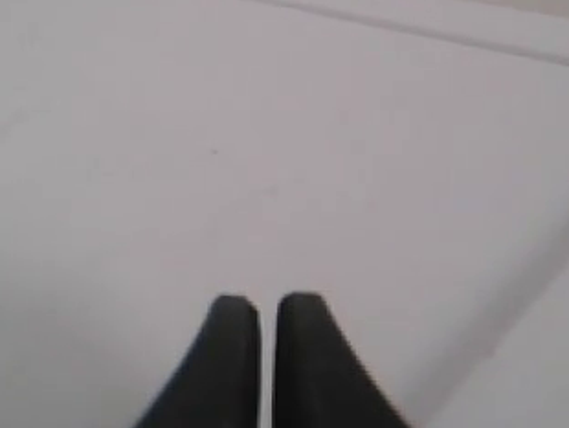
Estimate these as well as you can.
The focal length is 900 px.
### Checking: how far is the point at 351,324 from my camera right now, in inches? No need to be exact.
About 5 in

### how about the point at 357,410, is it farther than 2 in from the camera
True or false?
True

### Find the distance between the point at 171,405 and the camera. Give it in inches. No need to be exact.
About 4 in

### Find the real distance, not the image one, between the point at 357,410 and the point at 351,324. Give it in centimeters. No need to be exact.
About 3 cm

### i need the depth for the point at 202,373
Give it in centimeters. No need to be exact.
About 9 cm

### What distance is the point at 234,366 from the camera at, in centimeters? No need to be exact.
About 10 cm

